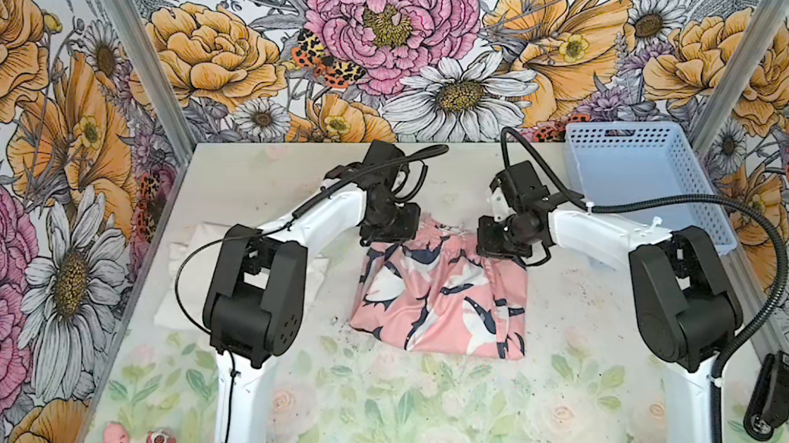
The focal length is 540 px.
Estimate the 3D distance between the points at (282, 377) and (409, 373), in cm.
21.4
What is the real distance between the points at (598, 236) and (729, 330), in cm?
17.1
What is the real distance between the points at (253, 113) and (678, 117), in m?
0.97
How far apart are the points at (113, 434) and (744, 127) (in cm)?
128.6
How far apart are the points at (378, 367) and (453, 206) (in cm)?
37.8
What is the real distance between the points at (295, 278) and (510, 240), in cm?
43.1
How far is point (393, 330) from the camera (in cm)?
91.0
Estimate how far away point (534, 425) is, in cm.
84.7
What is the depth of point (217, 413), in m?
0.62
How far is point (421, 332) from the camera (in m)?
0.91
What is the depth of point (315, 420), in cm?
85.0
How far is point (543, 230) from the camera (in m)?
0.78
